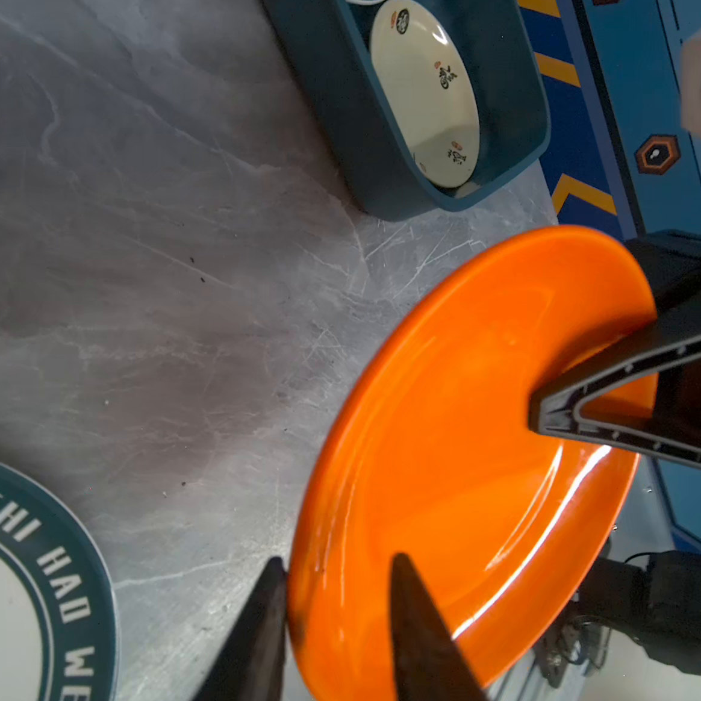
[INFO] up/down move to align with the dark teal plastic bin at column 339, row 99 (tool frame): up: 4.1 inches
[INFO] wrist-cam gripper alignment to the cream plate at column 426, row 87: right: 3.2 inches; up: 4.8 inches
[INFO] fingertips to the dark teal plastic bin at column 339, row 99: 10.4 inches
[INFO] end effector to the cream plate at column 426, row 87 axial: 14.9 inches
